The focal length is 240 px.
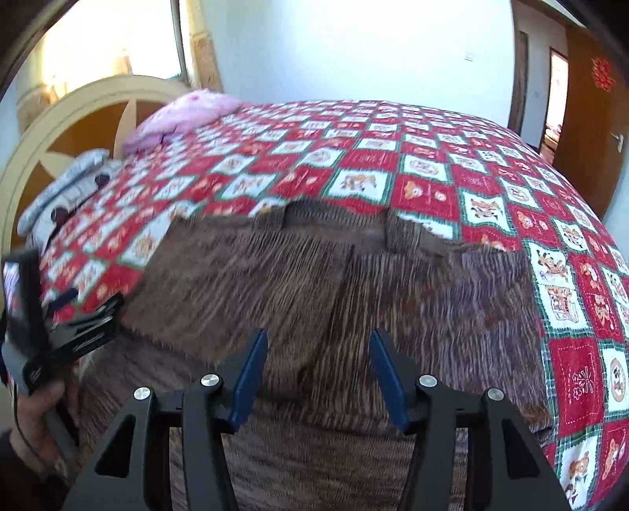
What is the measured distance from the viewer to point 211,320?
0.187m

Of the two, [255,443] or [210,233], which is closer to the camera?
[255,443]

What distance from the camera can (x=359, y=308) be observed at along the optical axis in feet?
0.576

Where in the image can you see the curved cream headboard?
[75, 114]

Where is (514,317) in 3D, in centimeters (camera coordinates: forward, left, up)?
(14.8, -16.4, -3.9)

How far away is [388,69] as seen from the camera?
1.348m

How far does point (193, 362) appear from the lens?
0.528 ft

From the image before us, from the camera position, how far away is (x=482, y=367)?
132 mm

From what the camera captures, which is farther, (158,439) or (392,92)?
(392,92)

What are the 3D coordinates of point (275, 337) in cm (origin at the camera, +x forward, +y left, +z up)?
(16.7, 2.9, -4.8)

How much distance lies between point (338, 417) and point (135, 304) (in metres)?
0.233

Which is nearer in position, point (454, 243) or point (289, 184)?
point (454, 243)

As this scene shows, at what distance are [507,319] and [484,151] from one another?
1.714 feet

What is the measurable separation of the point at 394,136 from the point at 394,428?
560 millimetres

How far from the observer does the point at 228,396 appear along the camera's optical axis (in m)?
0.066

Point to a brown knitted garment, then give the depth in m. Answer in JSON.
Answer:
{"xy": [354, 299], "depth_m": 0.181}

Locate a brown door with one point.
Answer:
(586, 130)

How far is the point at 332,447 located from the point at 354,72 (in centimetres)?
216.0

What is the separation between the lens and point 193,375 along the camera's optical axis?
15.3cm

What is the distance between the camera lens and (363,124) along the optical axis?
59.7 cm
